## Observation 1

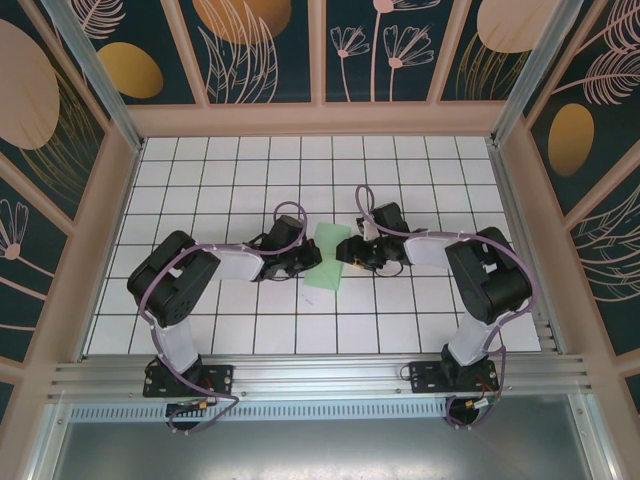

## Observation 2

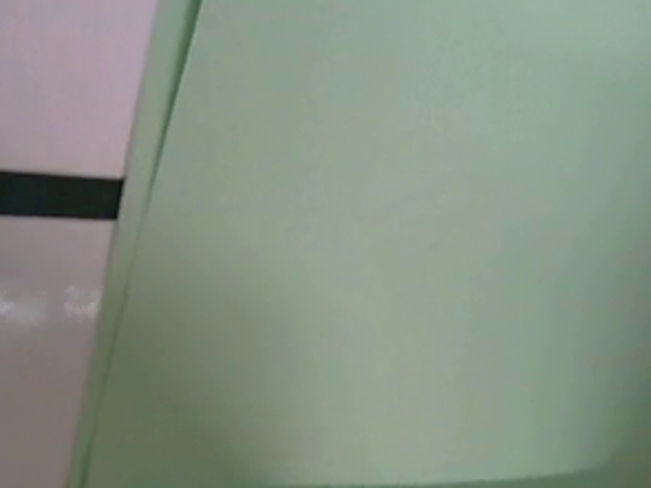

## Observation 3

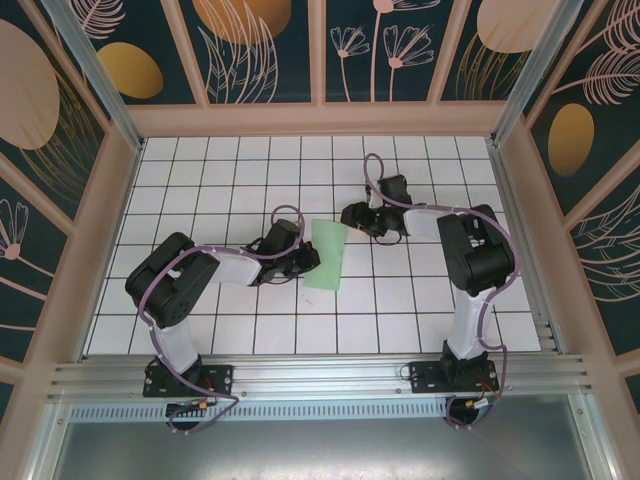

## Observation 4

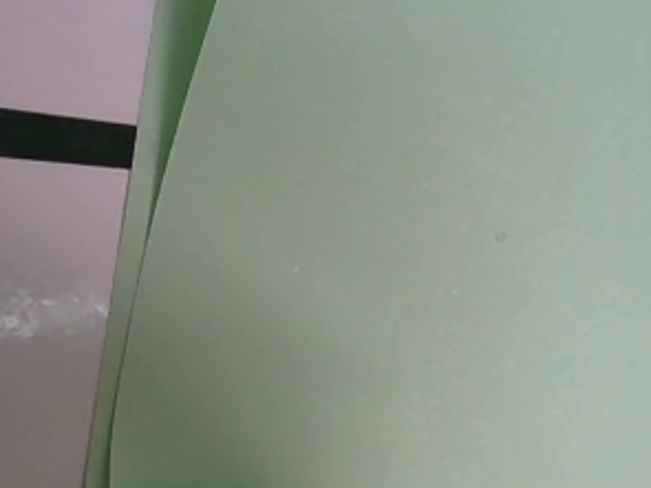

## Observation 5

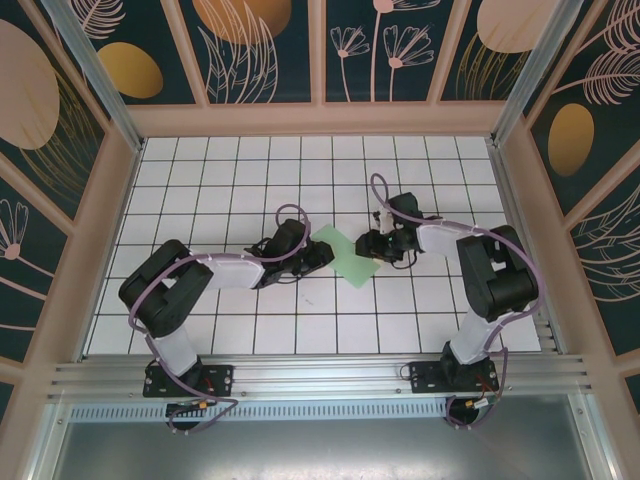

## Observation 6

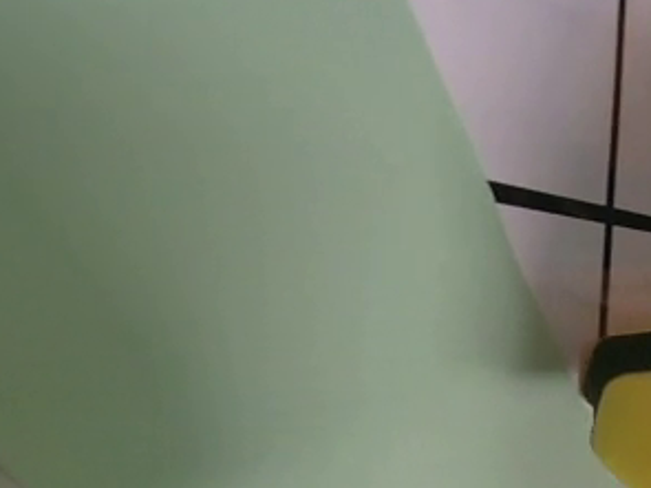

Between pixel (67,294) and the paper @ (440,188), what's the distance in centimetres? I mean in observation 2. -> 4.9 cm
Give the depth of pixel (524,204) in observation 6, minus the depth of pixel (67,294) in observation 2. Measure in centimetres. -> 9.8 cm
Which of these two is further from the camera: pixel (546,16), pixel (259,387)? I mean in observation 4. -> Pixel (546,16)
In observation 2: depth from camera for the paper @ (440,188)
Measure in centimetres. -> 10.9 cm
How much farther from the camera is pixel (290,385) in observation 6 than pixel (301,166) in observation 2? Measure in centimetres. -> 3.8 cm
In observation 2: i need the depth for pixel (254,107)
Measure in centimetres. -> 9.1 cm
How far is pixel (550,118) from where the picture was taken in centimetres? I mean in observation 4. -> 12.0 cm
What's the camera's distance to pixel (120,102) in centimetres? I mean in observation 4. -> 7.9 cm
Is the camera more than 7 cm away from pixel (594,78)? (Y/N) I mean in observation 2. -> Y
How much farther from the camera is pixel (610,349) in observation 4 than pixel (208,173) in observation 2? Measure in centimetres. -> 4.2 cm
